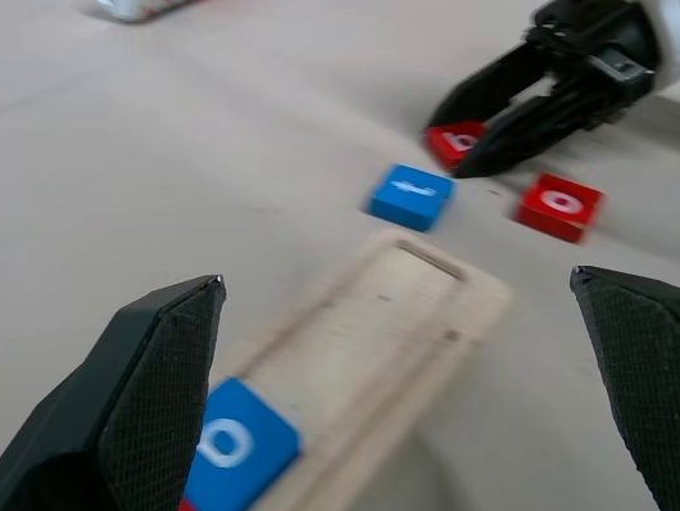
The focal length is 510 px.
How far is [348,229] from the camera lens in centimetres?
22.6

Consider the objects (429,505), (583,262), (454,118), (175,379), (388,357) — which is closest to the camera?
(175,379)

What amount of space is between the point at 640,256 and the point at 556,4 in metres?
0.128

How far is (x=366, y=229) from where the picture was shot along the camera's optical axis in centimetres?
22.6

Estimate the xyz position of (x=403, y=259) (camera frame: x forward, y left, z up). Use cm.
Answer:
(21.2, -2.7, -0.2)

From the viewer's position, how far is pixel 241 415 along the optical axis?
0.154 m

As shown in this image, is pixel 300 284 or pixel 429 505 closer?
pixel 429 505

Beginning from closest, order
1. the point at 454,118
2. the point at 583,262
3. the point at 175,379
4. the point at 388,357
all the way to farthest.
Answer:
the point at 175,379
the point at 388,357
the point at 583,262
the point at 454,118

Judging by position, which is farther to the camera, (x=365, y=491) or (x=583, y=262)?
(x=583, y=262)

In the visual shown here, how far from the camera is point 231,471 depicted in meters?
0.141

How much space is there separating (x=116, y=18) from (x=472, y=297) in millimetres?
387

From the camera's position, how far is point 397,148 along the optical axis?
27.6 cm

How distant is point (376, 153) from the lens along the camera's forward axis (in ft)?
0.891

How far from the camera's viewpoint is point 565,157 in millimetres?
272

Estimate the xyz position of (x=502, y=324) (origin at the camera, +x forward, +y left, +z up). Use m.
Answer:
(0.186, -0.060, -0.025)

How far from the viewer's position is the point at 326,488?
0.469 ft

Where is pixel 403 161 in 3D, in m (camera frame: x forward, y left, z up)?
(0.267, -0.034, 0.050)

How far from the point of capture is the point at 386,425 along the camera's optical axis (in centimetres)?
15.7

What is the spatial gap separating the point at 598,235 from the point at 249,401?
0.169m

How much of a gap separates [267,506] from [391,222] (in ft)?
0.433

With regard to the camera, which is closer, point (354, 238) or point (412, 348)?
point (412, 348)

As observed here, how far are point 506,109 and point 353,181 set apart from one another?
107mm

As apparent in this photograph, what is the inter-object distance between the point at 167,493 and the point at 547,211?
200 millimetres
